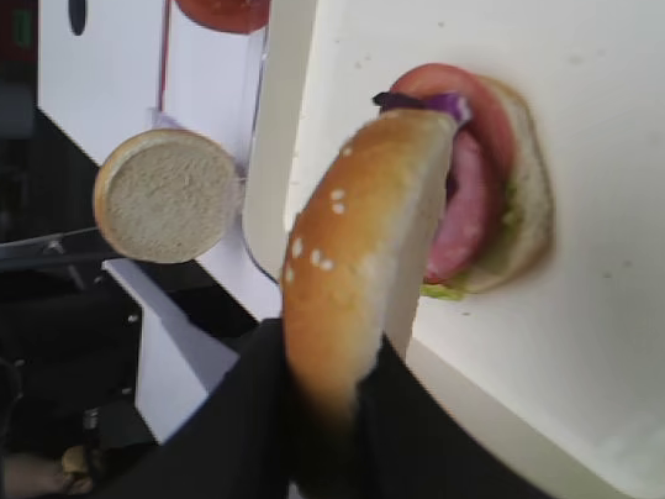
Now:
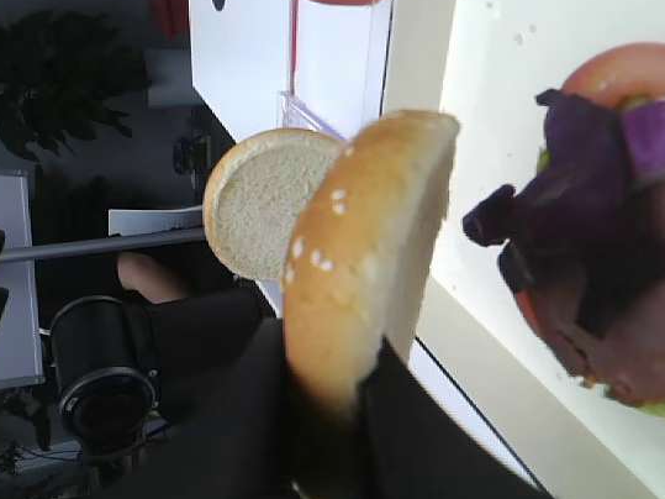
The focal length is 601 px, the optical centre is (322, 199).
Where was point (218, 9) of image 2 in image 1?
[77, 34]
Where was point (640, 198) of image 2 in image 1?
hidden
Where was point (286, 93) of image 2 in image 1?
[155, 109]
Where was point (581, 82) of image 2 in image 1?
[402, 86]
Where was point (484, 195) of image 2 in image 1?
hidden
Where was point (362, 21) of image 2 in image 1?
[238, 47]
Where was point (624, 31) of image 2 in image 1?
[425, 60]
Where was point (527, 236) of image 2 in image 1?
hidden
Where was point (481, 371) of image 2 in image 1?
hidden
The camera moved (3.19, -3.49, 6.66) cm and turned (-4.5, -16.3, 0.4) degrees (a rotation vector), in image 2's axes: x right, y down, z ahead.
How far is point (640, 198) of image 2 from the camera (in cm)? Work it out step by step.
Same point in image 1: hidden, so can't triangulate
Estimated depth ≈ 13.4 cm
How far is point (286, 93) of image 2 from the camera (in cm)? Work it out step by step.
Same point in image 1: (155, 109)
Lens distortion: small
With the camera's turn undone = (155, 109) rotated by (4.5, 16.3, -0.4) degrees = (328, 65)
Parallax in x = 328 - 286 = 42 px
Pixels from centre = 328 - 322 = 6 px
Depth = (focal length × move right - pixels from centre × move ahead) / parallax = (601 × 3.19 - 6 × 6.66) / 42 = (1917.19 - 39.96) / 42 = 1877.23 / 42 = 44.7 cm
